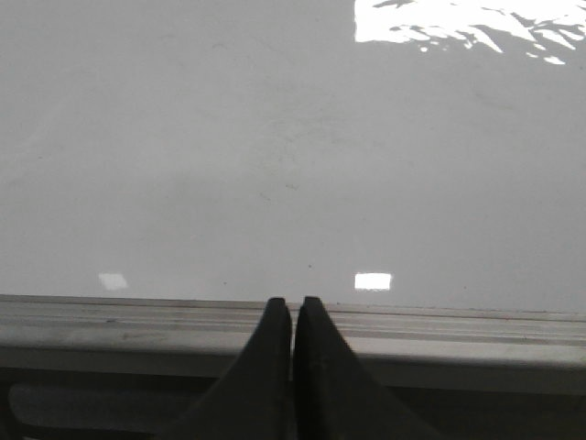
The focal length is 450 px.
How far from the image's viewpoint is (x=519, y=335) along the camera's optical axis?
0.17 meters

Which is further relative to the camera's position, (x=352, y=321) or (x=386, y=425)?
(x=352, y=321)

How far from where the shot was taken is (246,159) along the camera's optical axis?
189 mm

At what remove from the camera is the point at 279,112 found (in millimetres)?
190

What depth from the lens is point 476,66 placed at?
0.624ft

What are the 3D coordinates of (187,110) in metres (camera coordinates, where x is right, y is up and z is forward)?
(-0.045, 0.039, 0.193)

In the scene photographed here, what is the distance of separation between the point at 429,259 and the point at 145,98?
0.14 metres

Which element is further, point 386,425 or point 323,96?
point 323,96

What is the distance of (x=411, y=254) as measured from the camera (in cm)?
17.9

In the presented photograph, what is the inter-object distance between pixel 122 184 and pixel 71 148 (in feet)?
0.09

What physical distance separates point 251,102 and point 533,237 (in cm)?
12.5

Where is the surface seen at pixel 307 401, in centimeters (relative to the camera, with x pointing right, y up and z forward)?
(0.3, -3.7, 8.3)

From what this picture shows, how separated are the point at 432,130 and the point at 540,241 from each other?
0.194ft

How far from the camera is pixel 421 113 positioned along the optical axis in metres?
0.18

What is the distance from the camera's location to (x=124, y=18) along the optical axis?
19.9 centimetres

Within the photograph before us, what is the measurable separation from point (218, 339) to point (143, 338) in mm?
30

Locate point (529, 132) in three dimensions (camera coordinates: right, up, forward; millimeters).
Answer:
(95, 28, 183)

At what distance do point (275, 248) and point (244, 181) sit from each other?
31 millimetres

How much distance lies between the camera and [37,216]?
0.19 meters

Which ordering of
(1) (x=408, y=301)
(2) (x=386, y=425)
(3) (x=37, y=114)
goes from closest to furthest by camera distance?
1. (2) (x=386, y=425)
2. (1) (x=408, y=301)
3. (3) (x=37, y=114)

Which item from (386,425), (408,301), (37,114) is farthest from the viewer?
(37,114)

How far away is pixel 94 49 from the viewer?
0.651 feet
